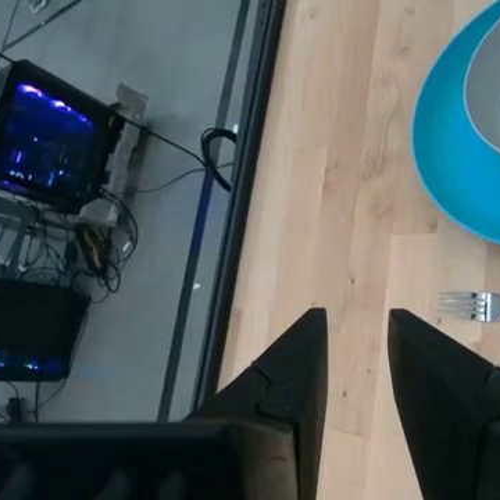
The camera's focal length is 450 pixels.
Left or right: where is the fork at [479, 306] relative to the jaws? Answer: right
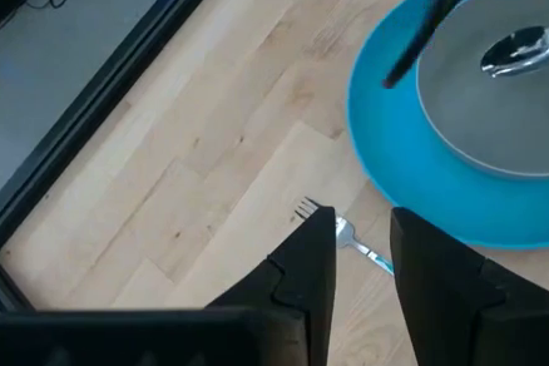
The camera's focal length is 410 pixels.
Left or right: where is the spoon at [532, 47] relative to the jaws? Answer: right
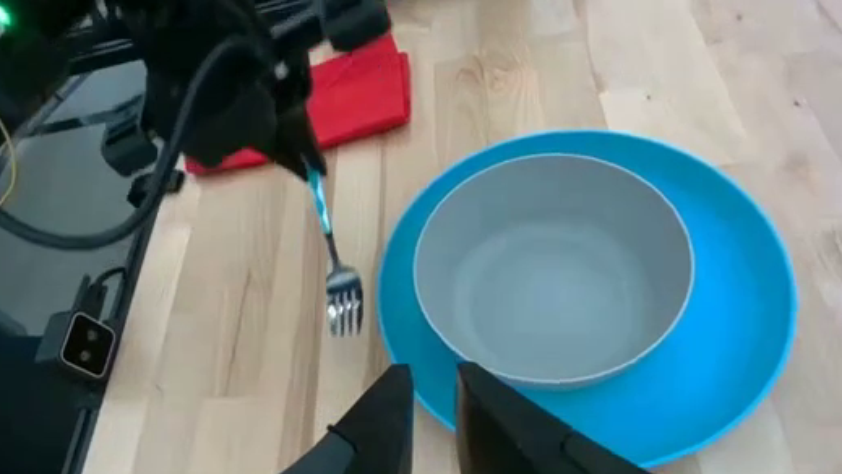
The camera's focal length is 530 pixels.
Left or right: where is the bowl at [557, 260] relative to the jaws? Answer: right
